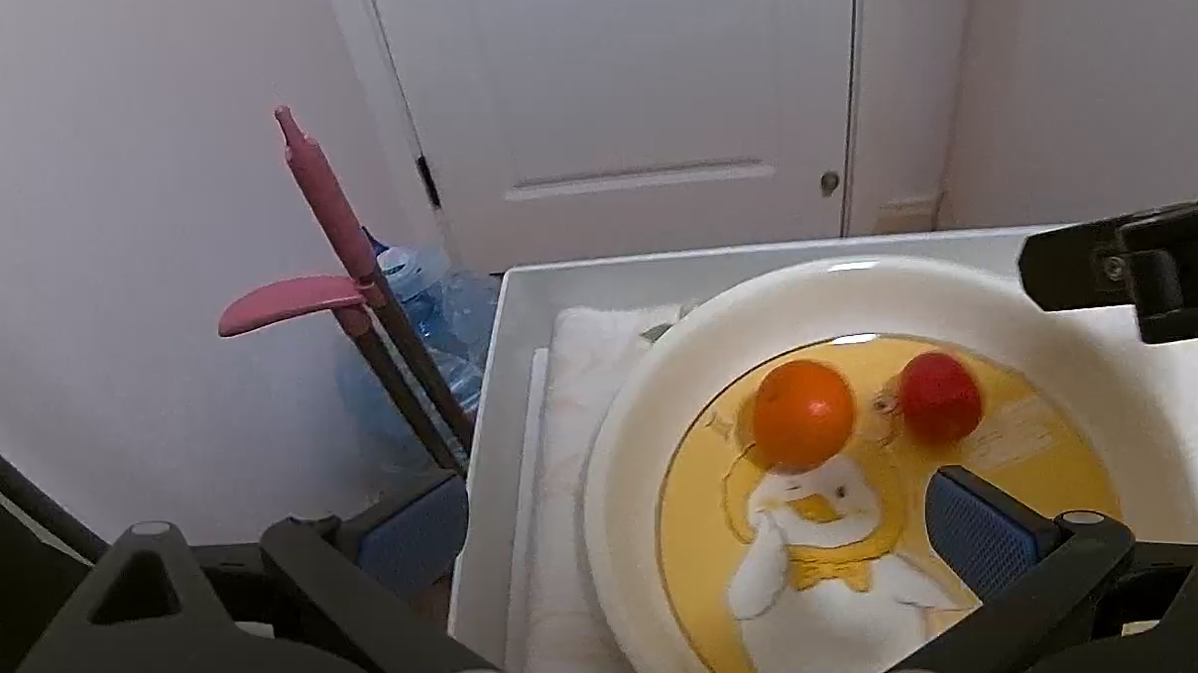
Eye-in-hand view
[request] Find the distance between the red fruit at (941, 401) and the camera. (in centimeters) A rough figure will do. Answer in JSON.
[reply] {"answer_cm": 24}
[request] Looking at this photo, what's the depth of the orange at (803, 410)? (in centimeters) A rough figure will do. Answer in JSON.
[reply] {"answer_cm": 24}
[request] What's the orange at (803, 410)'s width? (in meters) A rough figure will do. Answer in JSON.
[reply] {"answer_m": 0.03}
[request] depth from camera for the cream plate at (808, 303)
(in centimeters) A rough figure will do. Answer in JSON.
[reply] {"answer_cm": 28}
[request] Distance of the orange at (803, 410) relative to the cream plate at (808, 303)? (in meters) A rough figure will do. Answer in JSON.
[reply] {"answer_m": 0.06}
